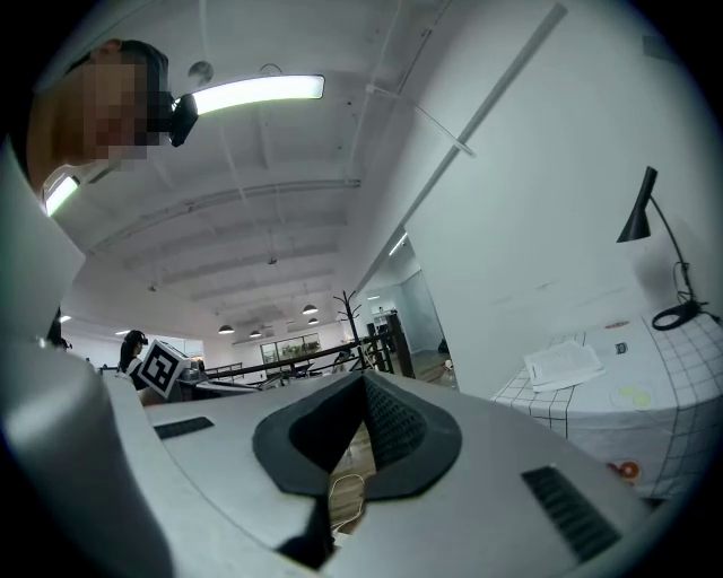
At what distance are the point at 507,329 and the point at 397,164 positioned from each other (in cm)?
189.5

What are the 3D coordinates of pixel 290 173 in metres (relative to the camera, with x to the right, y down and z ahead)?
(-1.095, -1.704, 2.153)

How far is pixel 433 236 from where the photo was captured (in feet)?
4.873

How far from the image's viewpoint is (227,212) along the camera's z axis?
95.49 inches

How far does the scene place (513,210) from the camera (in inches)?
30.15

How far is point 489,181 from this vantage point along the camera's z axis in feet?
2.792

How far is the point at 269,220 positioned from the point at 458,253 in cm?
339.0

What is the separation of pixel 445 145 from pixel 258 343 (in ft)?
21.546

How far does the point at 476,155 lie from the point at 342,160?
6.538 feet

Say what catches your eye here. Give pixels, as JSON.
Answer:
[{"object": "book", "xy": [564, 364]}]

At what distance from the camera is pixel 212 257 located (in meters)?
3.288

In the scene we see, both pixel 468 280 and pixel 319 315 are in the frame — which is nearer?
pixel 468 280

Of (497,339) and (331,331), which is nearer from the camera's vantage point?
(497,339)

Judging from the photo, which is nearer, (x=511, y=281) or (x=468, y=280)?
(x=511, y=281)

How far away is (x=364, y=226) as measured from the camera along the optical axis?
2852 mm

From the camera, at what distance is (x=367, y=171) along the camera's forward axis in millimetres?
2310

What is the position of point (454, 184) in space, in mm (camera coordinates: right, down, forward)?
(705, -801, 1119)

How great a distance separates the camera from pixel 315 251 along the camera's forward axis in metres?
4.436
